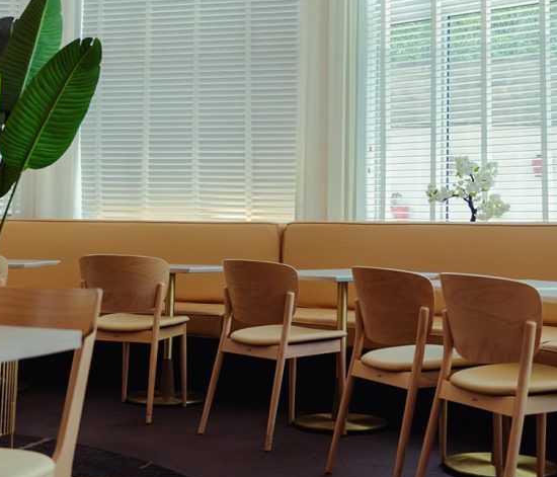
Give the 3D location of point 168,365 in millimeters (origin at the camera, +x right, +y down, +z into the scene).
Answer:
(-610, 700, 4955)

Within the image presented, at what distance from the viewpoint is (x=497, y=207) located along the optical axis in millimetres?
4916

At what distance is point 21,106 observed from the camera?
3.52 meters

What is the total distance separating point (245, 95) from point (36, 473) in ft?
15.5

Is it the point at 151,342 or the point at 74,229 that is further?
the point at 74,229

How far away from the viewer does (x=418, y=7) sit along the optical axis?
561cm

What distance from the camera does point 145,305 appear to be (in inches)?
175

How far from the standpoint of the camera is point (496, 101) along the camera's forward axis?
17.5 ft

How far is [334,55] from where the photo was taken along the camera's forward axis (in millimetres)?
5719

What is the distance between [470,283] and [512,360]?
26cm

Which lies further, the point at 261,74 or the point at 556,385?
the point at 261,74

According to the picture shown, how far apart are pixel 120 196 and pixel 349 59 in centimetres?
195

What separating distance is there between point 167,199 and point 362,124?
4.98ft

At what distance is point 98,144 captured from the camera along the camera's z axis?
6.42 metres

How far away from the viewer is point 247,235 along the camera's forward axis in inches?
217

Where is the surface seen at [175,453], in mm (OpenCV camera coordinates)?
(-430, 895, 3749)

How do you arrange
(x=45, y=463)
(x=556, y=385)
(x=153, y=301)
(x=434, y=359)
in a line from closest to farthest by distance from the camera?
(x=45, y=463)
(x=556, y=385)
(x=434, y=359)
(x=153, y=301)

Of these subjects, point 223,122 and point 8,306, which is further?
point 223,122

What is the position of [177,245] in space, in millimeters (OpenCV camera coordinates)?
(-640, 43, 5637)

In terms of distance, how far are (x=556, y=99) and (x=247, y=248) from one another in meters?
2.04

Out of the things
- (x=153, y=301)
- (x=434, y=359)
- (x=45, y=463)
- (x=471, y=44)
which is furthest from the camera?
(x=471, y=44)

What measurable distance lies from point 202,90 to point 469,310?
382 cm

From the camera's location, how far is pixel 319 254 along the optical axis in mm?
5251
